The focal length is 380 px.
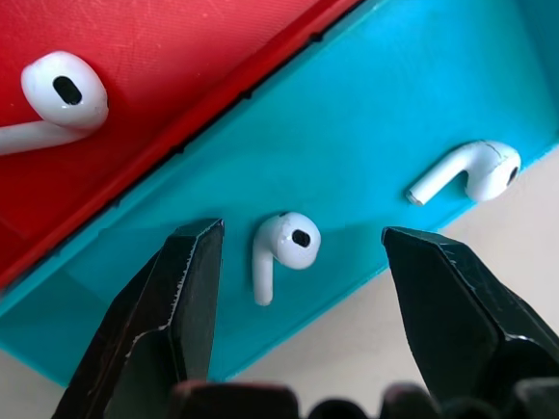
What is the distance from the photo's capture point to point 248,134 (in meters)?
0.09

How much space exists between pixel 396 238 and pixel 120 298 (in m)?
0.07

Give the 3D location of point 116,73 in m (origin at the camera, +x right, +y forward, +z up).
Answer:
(-0.036, 0.083, 0.030)

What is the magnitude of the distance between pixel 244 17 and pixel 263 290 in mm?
67

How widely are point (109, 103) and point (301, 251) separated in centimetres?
5.6

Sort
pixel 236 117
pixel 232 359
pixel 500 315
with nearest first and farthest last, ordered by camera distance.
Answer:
pixel 500 315, pixel 236 117, pixel 232 359

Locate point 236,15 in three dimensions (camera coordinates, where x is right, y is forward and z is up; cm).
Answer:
(-0.9, 8.4, 4.3)

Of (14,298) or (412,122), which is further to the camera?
(412,122)

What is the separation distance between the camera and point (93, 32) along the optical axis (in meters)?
0.08

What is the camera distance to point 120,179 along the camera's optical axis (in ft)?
0.24

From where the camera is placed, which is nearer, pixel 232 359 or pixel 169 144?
pixel 169 144

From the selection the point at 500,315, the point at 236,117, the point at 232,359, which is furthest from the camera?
the point at 232,359

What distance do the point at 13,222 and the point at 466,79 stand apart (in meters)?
0.12

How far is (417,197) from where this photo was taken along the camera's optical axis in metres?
0.10

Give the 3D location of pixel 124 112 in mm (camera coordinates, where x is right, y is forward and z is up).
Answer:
(-35, 87, 22)

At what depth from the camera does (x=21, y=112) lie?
0.276ft

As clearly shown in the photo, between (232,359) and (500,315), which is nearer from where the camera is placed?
(500,315)

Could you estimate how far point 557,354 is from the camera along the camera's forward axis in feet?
0.20

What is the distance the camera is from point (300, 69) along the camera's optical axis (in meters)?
0.09

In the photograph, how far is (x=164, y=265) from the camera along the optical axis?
0.07 meters

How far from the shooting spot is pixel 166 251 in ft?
0.26
